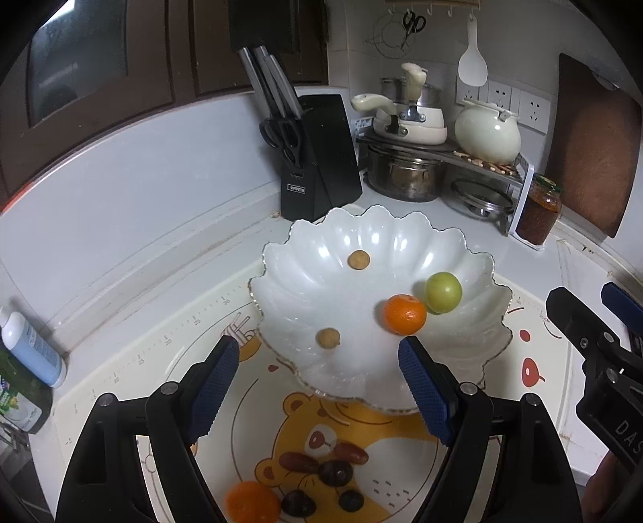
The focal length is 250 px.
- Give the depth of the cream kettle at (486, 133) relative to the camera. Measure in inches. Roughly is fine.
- 14 in
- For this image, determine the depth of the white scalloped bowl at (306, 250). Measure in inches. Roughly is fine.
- 13 in
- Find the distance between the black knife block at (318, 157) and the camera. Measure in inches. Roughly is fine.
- 14 in
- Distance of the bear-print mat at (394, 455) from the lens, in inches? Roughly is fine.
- 7 in
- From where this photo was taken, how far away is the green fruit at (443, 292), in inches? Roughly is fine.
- 10 in
